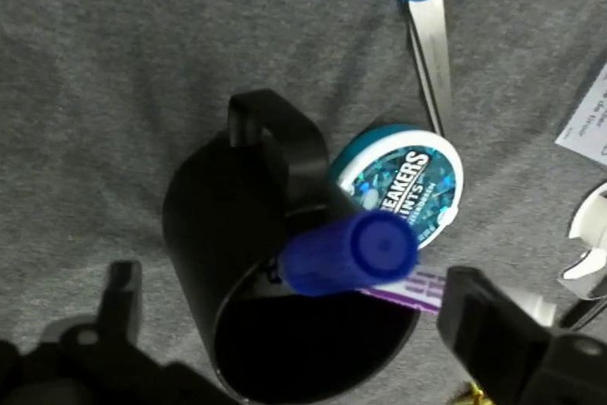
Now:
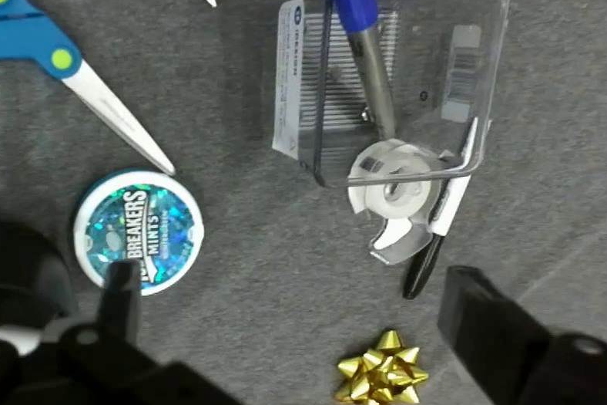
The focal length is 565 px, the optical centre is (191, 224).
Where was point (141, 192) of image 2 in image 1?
[424, 156]
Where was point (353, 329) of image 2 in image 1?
hidden
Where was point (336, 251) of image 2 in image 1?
[529, 269]
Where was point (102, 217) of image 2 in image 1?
[375, 171]
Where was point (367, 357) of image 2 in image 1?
hidden
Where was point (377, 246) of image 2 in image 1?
[565, 275]
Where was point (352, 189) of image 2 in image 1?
[581, 214]
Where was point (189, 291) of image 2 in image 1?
hidden
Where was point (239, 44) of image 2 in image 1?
[576, 25]
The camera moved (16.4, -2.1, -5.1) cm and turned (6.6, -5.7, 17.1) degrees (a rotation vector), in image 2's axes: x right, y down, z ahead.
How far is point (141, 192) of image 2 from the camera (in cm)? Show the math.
Match in image 1: (424, 156)
Lens distortion: small
With the camera's turn undone = (424, 156) rotated by (-6.6, 5.7, -17.1) degrees = (466, 143)
Parallax in x = 466 - 141 = 325 px
Pixels from centre = 466 - 191 = 275 px
Depth = (focal length * move right - pixels from centre * move ahead) / parallax = (565 * 16.4 - 275 * (-5.1)) / 325 = (9266 - (-1402.5)) / 325 = 10668.5 / 325 = 32.8 cm
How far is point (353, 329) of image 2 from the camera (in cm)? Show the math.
Match in image 1: hidden, so can't triangulate
Depth by eye: about 42.7 cm
